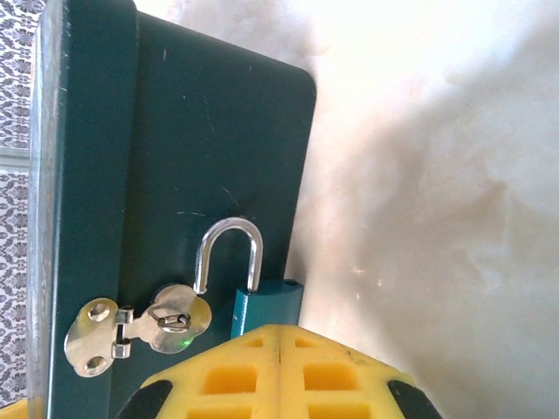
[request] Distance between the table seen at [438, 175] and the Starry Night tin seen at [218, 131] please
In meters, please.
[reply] Approximately 0.06 m
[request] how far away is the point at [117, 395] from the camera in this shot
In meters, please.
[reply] Approximately 0.10 m
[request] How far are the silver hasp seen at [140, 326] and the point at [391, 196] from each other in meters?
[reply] Approximately 0.08 m
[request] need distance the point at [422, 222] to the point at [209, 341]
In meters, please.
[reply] Approximately 0.08 m
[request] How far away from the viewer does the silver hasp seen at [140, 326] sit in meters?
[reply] Approximately 0.10 m
